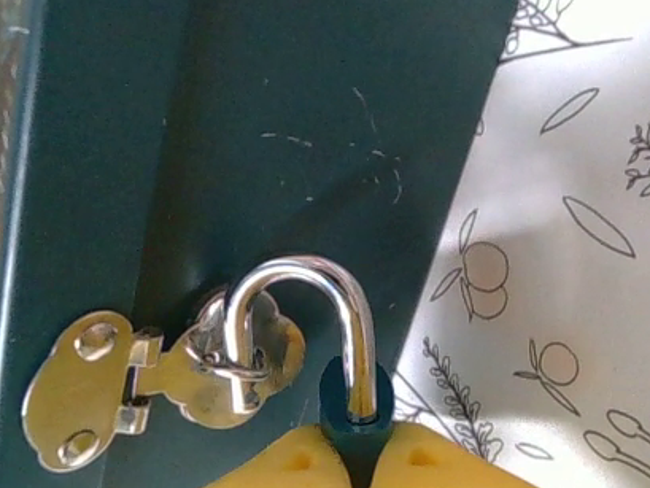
Operator: Estimate depth: the padlock near (x=358, y=401).
Robot: 3.4 inches
Operator: Find the depth of the metal hasp near (x=116, y=393).
Robot: 3.1 inches
Operator: Of the spot at pixel (x=34, y=387) and the spot at pixel (x=285, y=312), which sits deeper in the scene?
Robot: the spot at pixel (x=285, y=312)
Operator: Depth of the spot at pixel (x=29, y=399) from the viewer?
Robot: 2.9 inches
Operator: Could you estimate how far the spot at pixel (x=646, y=72) is from the camera?
Robot: 3.4 inches
Operator: Compared with the spot at pixel (x=409, y=220), is the spot at pixel (x=221, y=153) farther from the camera? (yes/no)
Robot: no
Operator: I need the actual distance from the metal hasp near (x=116, y=393) to the padlock near (x=358, y=401), not the on-screen one.
Robot: 1.2 inches
Operator: What depth does the camera see the spot at pixel (x=545, y=479) at?
Robot: 4.0 inches
